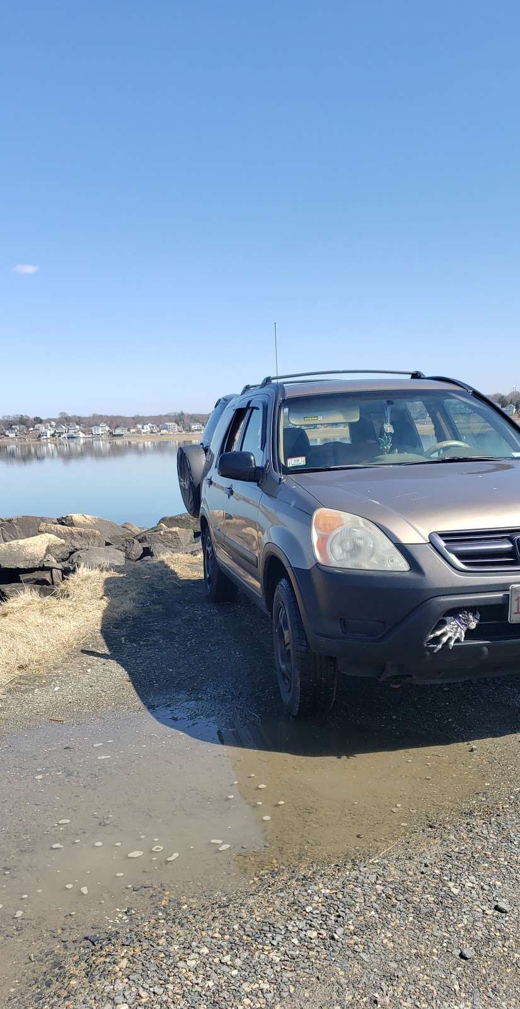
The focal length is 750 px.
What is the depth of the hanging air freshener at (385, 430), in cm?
506.2
